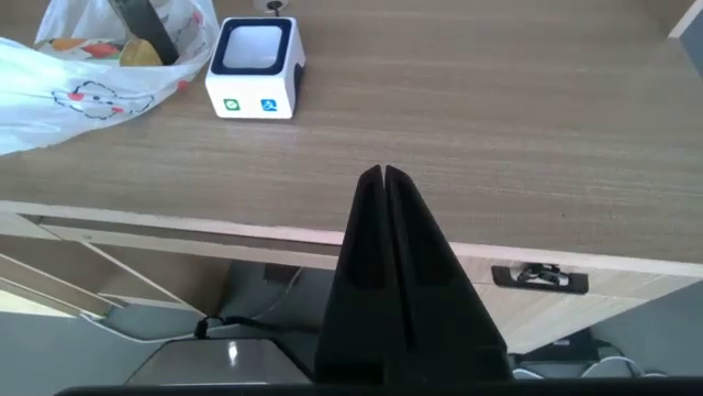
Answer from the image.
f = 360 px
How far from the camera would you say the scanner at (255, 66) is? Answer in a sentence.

The camera's distance to the scanner at (255, 66) comes out to 40.8 cm.

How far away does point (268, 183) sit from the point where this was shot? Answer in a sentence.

The distance between the lens and point (268, 183) is 39.5 cm.

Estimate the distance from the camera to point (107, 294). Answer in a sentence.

The image puts point (107, 294) at a depth of 96.7 cm.

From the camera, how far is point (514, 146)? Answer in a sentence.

From where the picture was taken, point (514, 146) is about 41.0 cm away.

